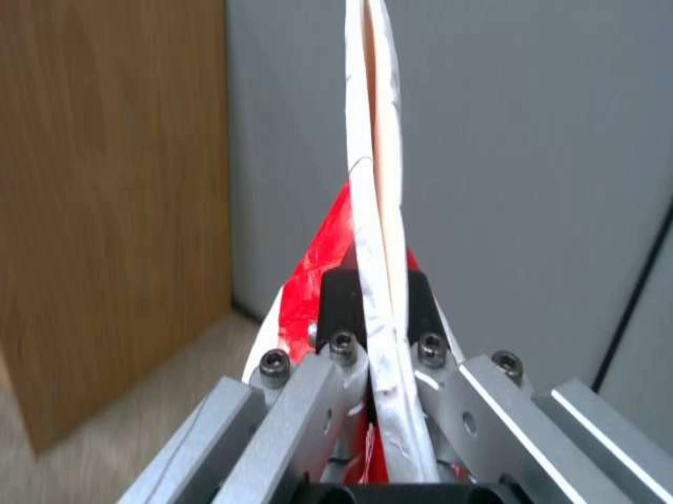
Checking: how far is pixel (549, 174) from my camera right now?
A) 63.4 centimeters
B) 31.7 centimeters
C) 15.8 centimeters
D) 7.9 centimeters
B
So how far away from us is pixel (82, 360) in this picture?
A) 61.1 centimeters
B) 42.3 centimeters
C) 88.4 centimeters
B
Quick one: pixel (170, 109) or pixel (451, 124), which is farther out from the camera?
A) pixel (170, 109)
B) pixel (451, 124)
A
